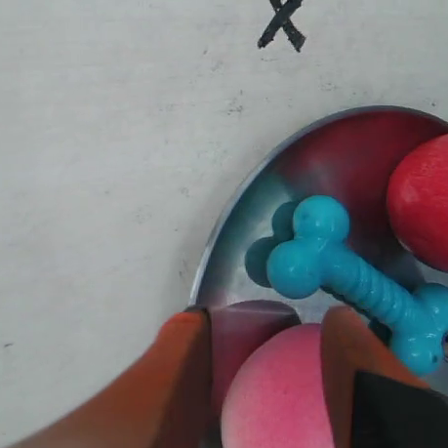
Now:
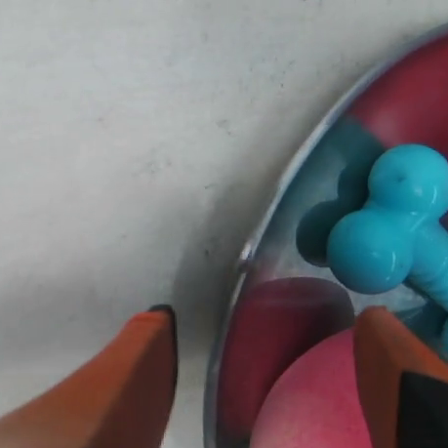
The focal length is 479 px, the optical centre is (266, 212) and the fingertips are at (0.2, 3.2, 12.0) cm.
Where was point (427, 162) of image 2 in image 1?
[324, 204]
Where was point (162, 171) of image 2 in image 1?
[146, 220]
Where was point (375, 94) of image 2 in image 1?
[286, 164]
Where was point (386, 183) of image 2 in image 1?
[297, 220]
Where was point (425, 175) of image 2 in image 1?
[323, 213]
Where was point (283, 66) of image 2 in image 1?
[220, 153]
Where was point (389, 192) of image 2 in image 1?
[300, 226]
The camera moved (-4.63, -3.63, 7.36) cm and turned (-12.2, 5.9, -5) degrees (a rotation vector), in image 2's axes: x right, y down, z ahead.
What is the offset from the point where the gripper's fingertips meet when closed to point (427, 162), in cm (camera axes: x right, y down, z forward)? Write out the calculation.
In image 1: (324, 204)
Lens distortion: small
With the camera's turn undone = (324, 204) rotated by (12.2, -5.9, 5) degrees = (280, 104)
Shift in x = 280 - 427 = -147 px
Pixels from centre = 280 - 266 = 14 px
Depth = (focal length · move right - pixels from centre · move ahead) / shift = (479 · (-4.63) - 14 · 7.36) / (-147) = (-2217.77 - 103.04) / (-147) = -2320.81 / (-147) = 15.8 cm
Right of the camera = (x - centre x) · depth / focal length = (427 - 266) · 15.8 / 479 = 5.3 cm
Down from the camera = (y - centre y) · depth / focal length = (162 - 212) · 15.8 / 479 = -1.6 cm
Offset = (right, down, depth) - fingertips = (5.3, -1.6, 15.8) - (0.2, 3.2, 12.0) = (5.1, -4.8, 3.8) cm
Is that point where the fingertips would close? no
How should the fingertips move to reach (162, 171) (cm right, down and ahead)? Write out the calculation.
In image 1: (146, 220)
Lens distortion: small
With the camera's turn undone = (146, 220) rotated by (12.2, -5.9, 5) degrees = (93, 102)
Shift in x = 93 - 162 = -69 px
Pixels from centre = 93 - 266 = -173 px
Depth = (focal length · move right - pixels from centre · move ahead) / shift = (479 · (-4.63) - (-173) · 7.36) / (-69) = (-2217.77 - (-1273.28)) / (-69) = -944.49 / (-69) = 13.7 cm
Right of the camera = (x - centre x) · depth / focal length = (162 - 266) · 13.7 / 479 = -3.0 cm
Down from the camera = (y - centre y) · depth / focal length = (171 - 212) · 13.7 / 479 = -1.2 cm
Offset = (right, down, depth) - fingertips = (-3.0, -1.2, 13.7) - (0.2, 3.2, 12.0) = (-3.2, -4.4, 1.7) cm
Is that point where the fingertips would close? no
